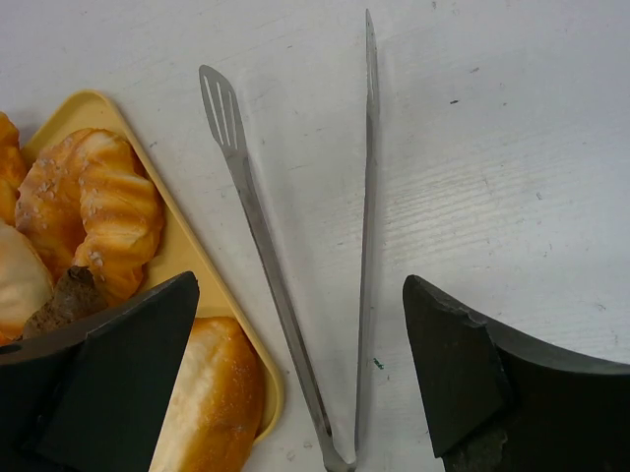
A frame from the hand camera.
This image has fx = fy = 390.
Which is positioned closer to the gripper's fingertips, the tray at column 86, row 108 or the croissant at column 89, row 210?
the croissant
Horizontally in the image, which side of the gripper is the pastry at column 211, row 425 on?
left
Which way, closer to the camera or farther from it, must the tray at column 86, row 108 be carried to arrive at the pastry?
closer
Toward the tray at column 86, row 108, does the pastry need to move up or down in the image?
up
